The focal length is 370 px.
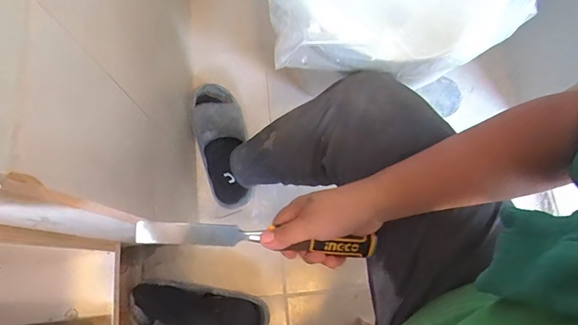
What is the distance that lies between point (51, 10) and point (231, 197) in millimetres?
536

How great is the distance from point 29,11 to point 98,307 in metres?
0.53

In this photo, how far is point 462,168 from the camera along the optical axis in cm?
37.1

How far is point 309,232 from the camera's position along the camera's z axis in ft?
1.27

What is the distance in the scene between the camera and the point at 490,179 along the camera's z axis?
1.228 ft

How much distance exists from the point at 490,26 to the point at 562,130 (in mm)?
295

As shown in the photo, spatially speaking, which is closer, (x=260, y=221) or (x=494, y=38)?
(x=494, y=38)

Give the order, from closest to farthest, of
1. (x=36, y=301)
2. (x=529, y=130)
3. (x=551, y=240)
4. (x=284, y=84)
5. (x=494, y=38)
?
(x=551, y=240) < (x=529, y=130) < (x=494, y=38) < (x=36, y=301) < (x=284, y=84)

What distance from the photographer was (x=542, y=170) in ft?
1.20

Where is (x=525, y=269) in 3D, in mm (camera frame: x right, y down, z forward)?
(163, 74, 258)

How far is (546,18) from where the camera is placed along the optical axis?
54.0 centimetres

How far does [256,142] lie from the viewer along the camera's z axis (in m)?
0.68

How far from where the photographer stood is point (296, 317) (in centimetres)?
78.6

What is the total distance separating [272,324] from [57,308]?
418 millimetres

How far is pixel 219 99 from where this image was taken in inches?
33.80

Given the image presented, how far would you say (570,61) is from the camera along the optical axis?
0.69m

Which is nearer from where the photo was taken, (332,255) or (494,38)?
(332,255)

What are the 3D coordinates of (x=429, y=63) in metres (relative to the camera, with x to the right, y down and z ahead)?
(0.176, -0.124, 0.466)

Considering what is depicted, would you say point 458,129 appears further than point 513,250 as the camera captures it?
Yes

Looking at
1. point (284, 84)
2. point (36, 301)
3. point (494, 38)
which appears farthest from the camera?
point (284, 84)

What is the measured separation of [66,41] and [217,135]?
43.3 cm

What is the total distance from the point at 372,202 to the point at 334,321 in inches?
19.60

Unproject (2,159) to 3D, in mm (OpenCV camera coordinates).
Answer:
(-206, -2, 267)
